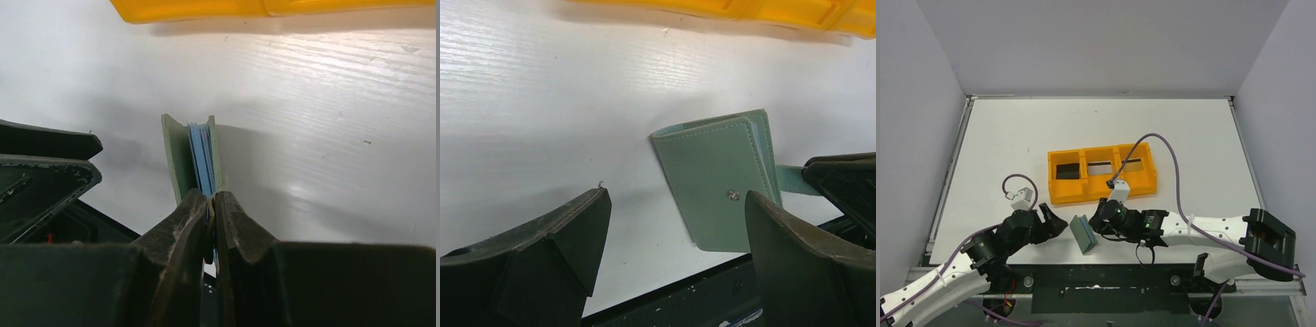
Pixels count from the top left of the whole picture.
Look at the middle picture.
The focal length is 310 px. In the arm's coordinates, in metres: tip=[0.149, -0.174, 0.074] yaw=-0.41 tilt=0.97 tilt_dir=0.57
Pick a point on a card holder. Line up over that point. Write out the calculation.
Card holder: pixel (717, 177)
Where the gripper would land: (614, 175)
Offset right in the picture ≈ 0.057 m
Offset up in the picture ≈ -0.003 m
Picture right, in the arm's axes = (cos(yaw), sin(yaw)) = (cos(-0.41), sin(-0.41)) = (0.917, -0.399)
Picture up, in the arm's axes = (-sin(yaw), cos(yaw)) = (0.399, 0.917)
Move = offset right * picture right + offset up * picture up = 0.057 * (0.917, -0.399) + (-0.003) * (0.399, 0.917) = (0.051, -0.025) m
Target = tip + move = (0.149, -0.174) + (0.051, -0.025) = (0.200, -0.199) m
Length of the move = sqrt(0.051^2 + (-0.025)^2) = 0.057 m
Already lined up (within 0.02 m)? 0.057 >= 0.02, so no
